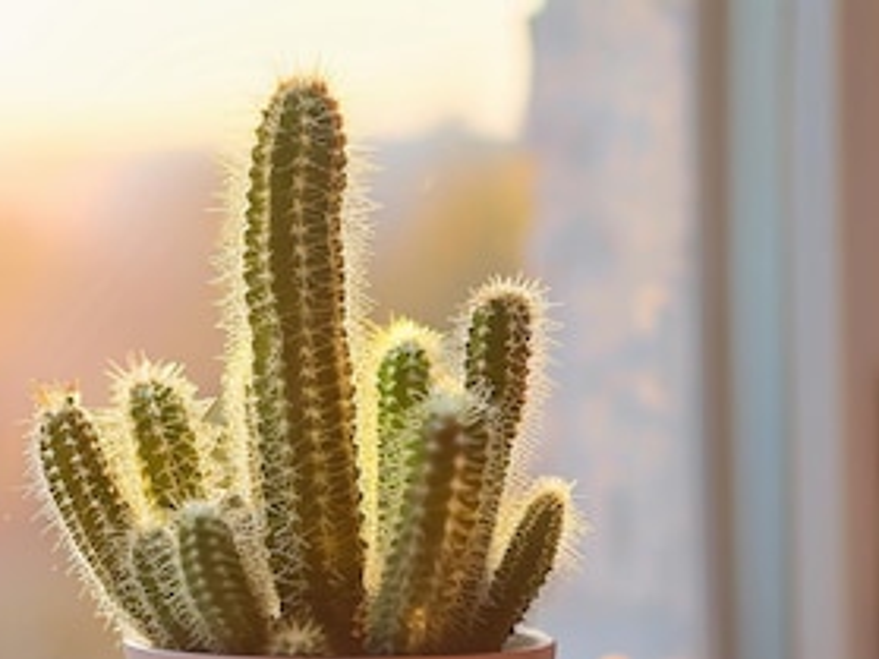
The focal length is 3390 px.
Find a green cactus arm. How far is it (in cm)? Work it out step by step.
Pixel: (300, 364)
Endpoints: (294, 80), (338, 647)
Apparent size = sqrt((338 - 294)^2 + (647 - 80)^2) = 569 px
Real size: about 13.3 cm
Depth = focal length * real size / apparent size = 3390 * 13.3 / 569 = 79.2 cm
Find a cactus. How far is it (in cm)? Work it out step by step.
Pixel: (310, 452)
Endpoints: (215, 647), (341, 118)
Apparent size = sqrt((341 - 215)^2 + (647 - 118)^2) = 544 px
Real size: about 12.9 cm
Depth = focal length * real size / apparent size = 3390 * 12.9 / 544 = 80.4 cm
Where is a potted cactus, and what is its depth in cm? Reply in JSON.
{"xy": [326, 619], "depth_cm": 80.4}
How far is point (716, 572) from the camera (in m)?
1.081
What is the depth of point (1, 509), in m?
0.939
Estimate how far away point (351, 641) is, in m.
0.806
